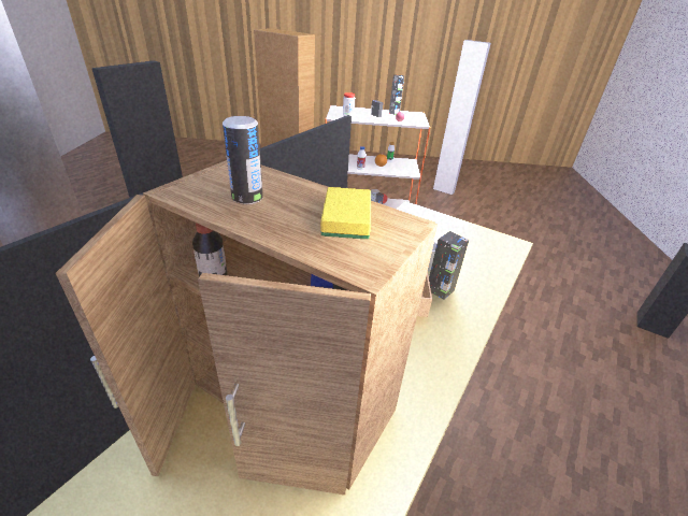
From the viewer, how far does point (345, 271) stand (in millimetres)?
521

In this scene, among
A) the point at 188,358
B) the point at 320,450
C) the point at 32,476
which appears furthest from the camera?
the point at 32,476

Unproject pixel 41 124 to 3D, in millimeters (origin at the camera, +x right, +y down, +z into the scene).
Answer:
(-1586, -701, 2035)

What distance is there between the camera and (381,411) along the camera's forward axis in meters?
0.787

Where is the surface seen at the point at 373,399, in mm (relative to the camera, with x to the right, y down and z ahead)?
(52, 250, 686)

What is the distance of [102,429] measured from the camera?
48.62 inches

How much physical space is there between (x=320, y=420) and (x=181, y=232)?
43.7 cm

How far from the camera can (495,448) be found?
170.8cm

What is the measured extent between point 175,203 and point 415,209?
1.313 m

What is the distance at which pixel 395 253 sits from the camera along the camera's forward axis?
563 millimetres

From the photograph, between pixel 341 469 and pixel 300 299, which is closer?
pixel 300 299

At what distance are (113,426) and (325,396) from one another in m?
1.041

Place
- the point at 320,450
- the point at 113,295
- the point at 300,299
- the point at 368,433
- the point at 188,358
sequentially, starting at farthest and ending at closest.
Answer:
the point at 188,358 → the point at 368,433 → the point at 320,450 → the point at 113,295 → the point at 300,299

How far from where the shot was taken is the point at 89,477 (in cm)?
78.1

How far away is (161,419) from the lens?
787 mm

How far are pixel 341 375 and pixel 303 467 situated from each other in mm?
290

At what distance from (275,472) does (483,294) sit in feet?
2.891

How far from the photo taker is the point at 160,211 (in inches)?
27.40

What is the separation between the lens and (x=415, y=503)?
150.9 centimetres

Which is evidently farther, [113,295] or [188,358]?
[188,358]

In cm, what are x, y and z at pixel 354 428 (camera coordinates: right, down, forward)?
(1.7, 29.2, 66.5)

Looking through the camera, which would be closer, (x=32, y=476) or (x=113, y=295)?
(x=113, y=295)

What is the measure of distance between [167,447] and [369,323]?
59.8cm
